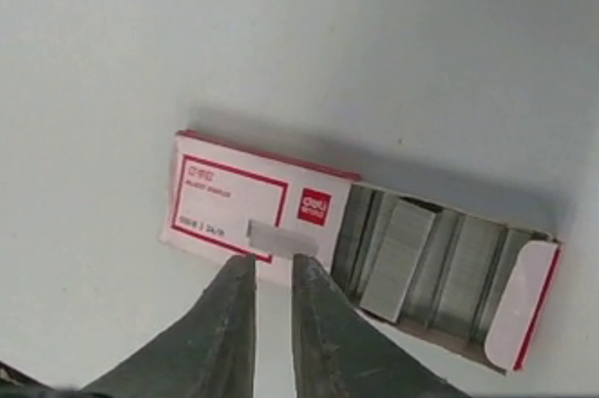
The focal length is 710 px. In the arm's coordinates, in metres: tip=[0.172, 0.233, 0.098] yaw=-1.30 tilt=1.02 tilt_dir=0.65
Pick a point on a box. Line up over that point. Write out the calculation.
Box: at (453, 277)
Spot straight below the gripper: (391, 255)
Error right in the picture ~ 0.017 m
Error up in the picture ~ -0.007 m
Picture right, in the arm's axes = (cos(yaw), sin(yaw)) = (cos(-1.30), sin(-1.30)) = (0.267, -0.964)
Picture up, in the arm's axes = (-sin(yaw), cos(yaw)) = (0.964, 0.267)
Move = error right * picture right + error up * picture up = 0.017 * (0.267, -0.964) + (-0.007) * (0.964, 0.267) = (-0.002, -0.018) m
Target = tip + move = (0.172, 0.233) + (-0.002, -0.018) = (0.170, 0.215) m
Length of the move = sqrt((-0.002)**2 + (-0.018)**2) = 0.018 m
Lined up before the move (within 0.02 m)? 0.018 < 0.02, so yes
